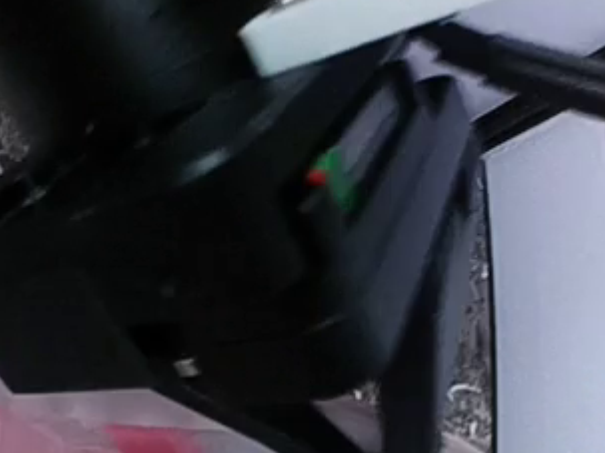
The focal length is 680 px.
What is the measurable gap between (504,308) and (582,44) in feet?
0.96

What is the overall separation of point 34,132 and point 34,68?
1.0 centimetres

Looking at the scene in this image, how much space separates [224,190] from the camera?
0.05 metres

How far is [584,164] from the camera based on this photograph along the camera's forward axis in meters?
0.68

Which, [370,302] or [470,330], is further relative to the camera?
[470,330]

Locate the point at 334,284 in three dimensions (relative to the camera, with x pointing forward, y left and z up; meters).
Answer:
(0.061, -0.003, -0.005)

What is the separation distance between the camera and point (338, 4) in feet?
0.21

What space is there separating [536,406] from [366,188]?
612 millimetres

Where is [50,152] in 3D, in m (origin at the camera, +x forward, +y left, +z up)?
(0.084, 0.032, 0.010)

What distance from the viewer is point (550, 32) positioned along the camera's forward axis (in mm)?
666

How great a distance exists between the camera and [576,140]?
0.70 metres

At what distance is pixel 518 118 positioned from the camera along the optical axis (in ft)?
2.46

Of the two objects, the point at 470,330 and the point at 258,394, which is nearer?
the point at 258,394

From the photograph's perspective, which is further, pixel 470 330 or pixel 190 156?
pixel 470 330

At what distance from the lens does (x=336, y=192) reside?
0.209 ft

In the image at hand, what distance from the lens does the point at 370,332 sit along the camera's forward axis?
2.53 inches

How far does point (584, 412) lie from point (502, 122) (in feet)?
1.14

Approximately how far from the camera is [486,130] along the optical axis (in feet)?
2.55

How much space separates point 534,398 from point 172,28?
24.55 inches

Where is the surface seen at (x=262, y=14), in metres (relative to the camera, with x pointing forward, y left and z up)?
(0.072, 0.004, 0.023)

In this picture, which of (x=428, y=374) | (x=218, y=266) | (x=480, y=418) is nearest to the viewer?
(x=218, y=266)

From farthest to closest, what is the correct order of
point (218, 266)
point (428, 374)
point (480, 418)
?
point (480, 418) → point (428, 374) → point (218, 266)
